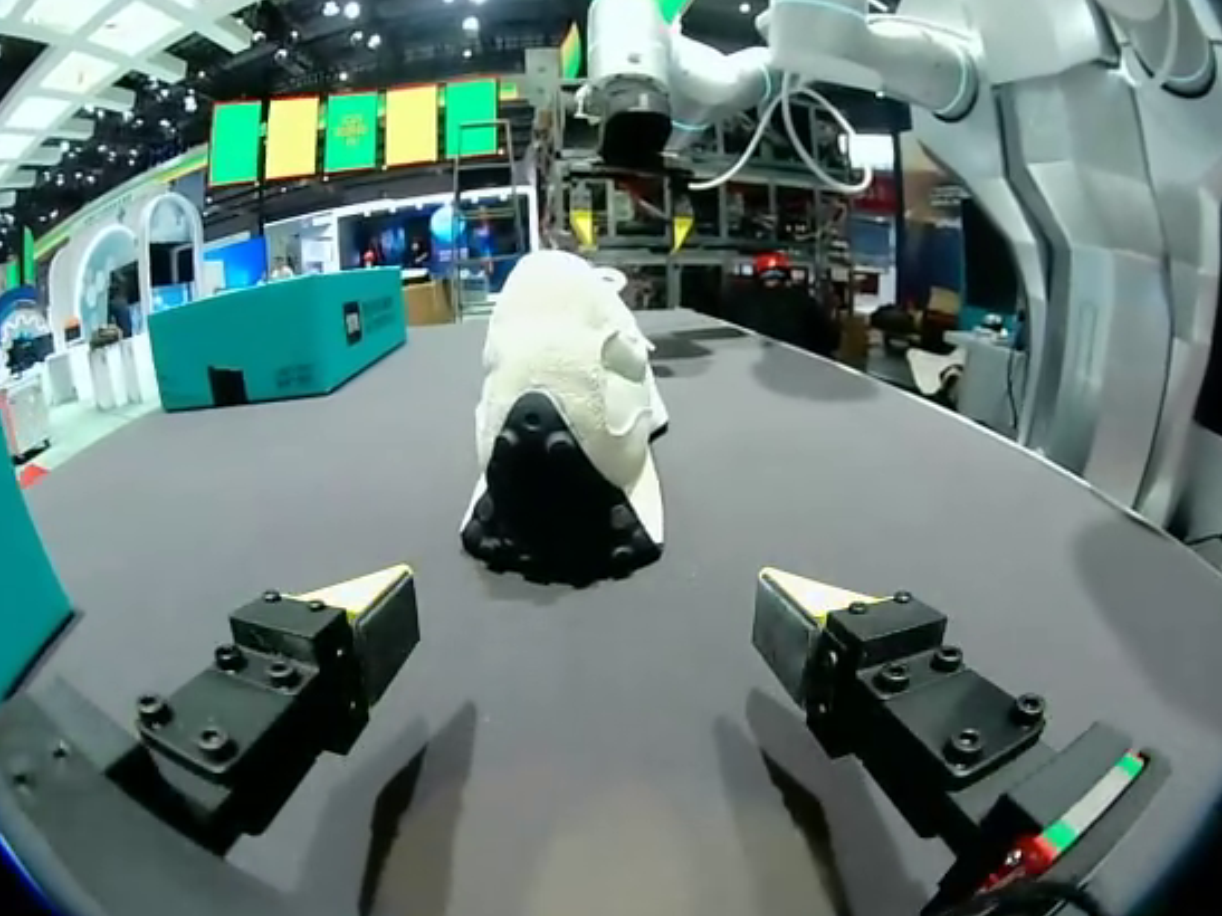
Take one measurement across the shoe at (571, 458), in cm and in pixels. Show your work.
Actual size: about 12.5 cm
Opposite edges: (557, 579), (594, 269)
Size in pixels = sqrt((594 - 557)^2 + (579 - 269)^2) = 312 px
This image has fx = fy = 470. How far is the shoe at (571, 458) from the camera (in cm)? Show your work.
Distance = focal length * actual size / size in pixels = 470 * 12.5 / 312 = 18.8 cm
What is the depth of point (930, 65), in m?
0.370
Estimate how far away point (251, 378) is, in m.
0.457
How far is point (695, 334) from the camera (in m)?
0.770
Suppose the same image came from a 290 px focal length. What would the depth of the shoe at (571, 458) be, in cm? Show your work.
Distance = focal length * actual size / size in pixels = 290 * 12.5 / 312 = 11.6 cm
